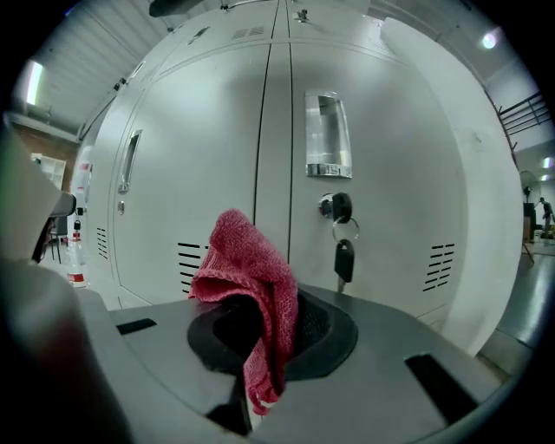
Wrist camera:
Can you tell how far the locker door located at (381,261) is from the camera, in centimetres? around 10.4 centimetres
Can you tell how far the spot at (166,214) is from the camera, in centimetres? around 12.0 centimetres
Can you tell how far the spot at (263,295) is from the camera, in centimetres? around 6.6 centimetres
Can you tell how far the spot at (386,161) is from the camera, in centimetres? around 10.2 centimetres
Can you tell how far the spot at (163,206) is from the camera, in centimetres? around 12.0 centimetres
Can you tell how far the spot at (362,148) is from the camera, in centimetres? around 10.4 centimetres
